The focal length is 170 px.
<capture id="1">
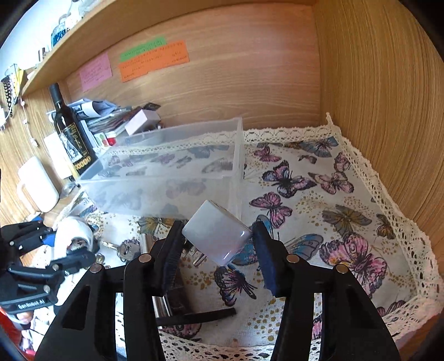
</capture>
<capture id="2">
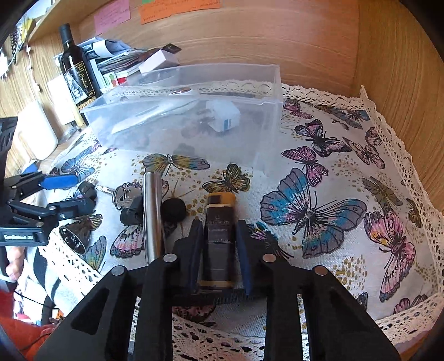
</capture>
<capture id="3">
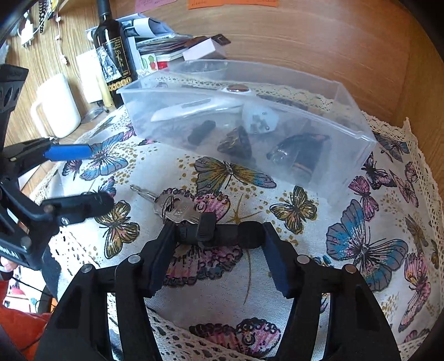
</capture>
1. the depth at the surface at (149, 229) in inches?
5.0 inches
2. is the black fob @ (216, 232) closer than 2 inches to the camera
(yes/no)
No
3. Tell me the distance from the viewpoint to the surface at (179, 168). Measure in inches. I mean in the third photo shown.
6.6 inches
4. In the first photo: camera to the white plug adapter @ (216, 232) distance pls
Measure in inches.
3.9 inches
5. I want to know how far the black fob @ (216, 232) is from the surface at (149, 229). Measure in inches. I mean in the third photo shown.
2.3 inches
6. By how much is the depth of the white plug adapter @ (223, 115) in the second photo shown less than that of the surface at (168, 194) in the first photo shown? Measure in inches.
2.5 inches
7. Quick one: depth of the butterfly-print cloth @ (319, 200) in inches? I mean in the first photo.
7.9 inches
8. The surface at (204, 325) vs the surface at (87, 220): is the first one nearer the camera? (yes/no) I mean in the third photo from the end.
Yes
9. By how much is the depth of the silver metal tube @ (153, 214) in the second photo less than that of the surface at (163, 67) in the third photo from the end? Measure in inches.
9.0 inches
